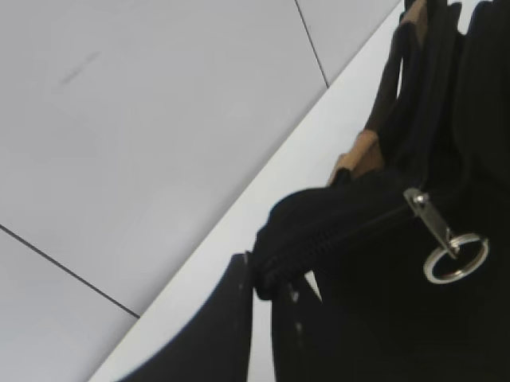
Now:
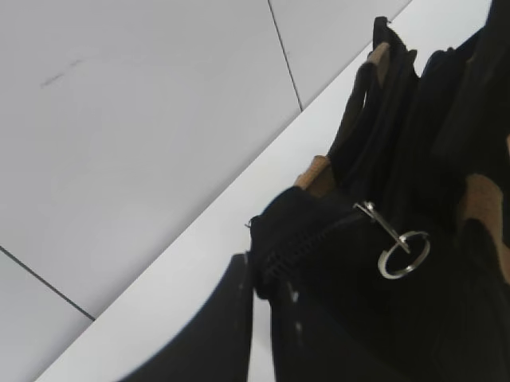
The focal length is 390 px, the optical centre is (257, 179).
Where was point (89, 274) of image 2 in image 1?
[129, 272]
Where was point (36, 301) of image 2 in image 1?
[79, 303]
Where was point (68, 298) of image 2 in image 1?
[110, 297]
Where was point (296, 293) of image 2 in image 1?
on the gripper
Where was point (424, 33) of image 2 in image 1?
out of view
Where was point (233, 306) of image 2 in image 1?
on the gripper
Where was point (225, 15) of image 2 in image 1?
out of view
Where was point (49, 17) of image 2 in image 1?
out of view
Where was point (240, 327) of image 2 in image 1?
on the gripper
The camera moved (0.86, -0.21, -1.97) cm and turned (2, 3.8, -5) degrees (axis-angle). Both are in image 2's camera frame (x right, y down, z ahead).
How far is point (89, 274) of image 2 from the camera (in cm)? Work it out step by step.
Same point in image 1: (129, 272)
Lens distortion: small
Corrected for the turn = (129, 272) rotated by (-2, -3.8, 5) degrees = (90, 276)
Shift in y = 276 − 274 = 2 px, too small to triangulate
Depth by eye ≈ 42.5 cm
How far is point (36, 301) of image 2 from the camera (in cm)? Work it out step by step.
Same point in image 1: (79, 303)
Lens distortion: small
Corrected for the turn = (79, 303) rotated by (-2, -3.8, 5) degrees = (33, 305)
Shift in y = 305 − 301 = 4 px, too small to triangulate
Depth by eye ≈ 39.3 cm
